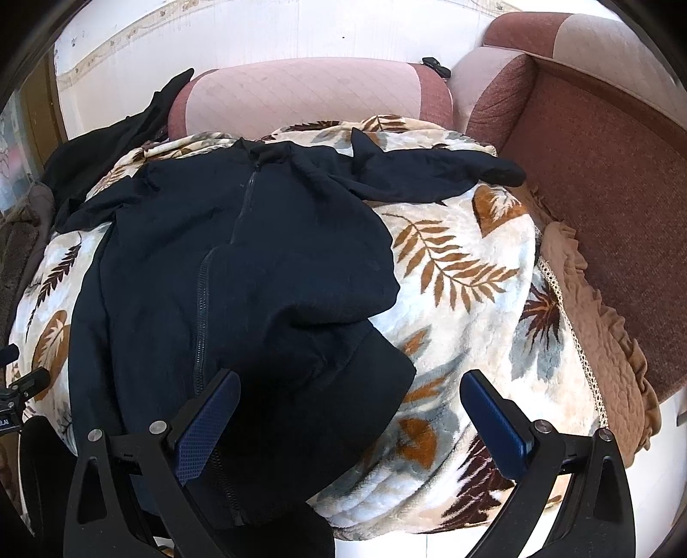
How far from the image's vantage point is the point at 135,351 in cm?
16.8

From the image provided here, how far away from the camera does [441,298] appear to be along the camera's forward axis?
244mm

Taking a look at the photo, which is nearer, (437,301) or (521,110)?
(437,301)

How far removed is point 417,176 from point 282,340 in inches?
12.54

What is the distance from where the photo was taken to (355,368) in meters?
0.17

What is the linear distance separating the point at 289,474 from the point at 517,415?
14.0cm

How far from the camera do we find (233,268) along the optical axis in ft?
0.78

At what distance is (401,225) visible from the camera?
30.9 cm

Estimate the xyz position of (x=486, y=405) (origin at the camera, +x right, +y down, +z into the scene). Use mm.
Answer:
(52, 43, 82)

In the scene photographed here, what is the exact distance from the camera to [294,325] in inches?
6.82

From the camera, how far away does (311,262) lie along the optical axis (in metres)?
0.25

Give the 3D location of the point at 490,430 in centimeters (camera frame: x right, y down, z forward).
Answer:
(5.2, 5.0, 7.5)

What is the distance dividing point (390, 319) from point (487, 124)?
0.63 metres

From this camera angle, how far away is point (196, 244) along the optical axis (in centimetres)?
27.0

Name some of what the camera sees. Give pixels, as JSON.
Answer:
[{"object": "reddish-brown sofa", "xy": [601, 163]}, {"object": "tan frilled cover", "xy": [601, 309]}]

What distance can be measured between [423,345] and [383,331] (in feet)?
0.12

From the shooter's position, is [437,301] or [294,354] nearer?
[294,354]

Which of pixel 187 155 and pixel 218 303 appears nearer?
pixel 218 303
